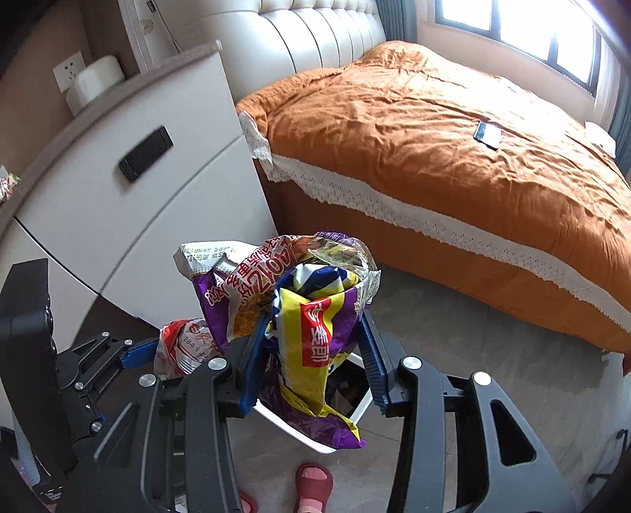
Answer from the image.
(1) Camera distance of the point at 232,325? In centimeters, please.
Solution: 11.8 centimetres
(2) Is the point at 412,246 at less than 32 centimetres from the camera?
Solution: No
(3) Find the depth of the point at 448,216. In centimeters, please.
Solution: 46.1 centimetres
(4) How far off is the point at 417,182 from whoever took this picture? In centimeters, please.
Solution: 45.5 centimetres
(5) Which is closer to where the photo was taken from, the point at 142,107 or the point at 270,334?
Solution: The point at 270,334
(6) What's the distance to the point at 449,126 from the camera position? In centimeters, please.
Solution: 50.8 centimetres
